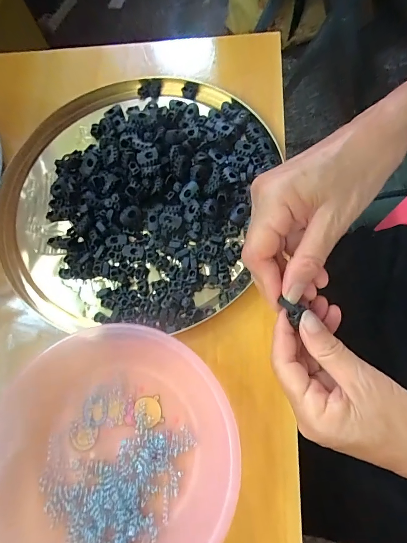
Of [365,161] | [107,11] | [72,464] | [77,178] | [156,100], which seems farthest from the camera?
[107,11]

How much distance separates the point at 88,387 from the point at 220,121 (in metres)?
0.297

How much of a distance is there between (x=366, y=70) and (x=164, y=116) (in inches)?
35.14

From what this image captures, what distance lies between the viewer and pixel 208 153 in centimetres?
34.5

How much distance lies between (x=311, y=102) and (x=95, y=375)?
1.019m

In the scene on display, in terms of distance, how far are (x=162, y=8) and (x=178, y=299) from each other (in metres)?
1.397

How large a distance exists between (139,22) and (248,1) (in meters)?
0.526

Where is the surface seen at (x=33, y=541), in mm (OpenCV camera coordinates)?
(-127, 204, 232)

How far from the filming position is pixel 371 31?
0.884 meters

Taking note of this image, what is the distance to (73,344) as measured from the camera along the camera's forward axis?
0.270 meters

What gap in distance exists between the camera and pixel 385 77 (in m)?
0.978

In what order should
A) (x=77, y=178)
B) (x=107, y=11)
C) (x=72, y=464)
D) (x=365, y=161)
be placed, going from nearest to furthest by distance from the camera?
(x=365, y=161)
(x=72, y=464)
(x=77, y=178)
(x=107, y=11)

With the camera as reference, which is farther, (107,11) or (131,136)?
(107,11)

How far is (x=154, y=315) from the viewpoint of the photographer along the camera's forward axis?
296 millimetres

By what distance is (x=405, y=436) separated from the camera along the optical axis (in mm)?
181

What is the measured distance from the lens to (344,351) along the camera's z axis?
0.208 m

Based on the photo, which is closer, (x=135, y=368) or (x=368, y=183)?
(x=368, y=183)

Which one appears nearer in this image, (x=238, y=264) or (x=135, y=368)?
(x=135, y=368)

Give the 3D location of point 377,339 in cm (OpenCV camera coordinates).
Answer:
(20.5, 8.2, 37.6)

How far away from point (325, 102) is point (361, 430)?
3.429 feet

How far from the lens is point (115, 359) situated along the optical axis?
278 mm

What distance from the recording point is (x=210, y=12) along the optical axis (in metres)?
1.333

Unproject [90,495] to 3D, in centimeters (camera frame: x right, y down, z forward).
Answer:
(-8.9, 17.9, 24.8)
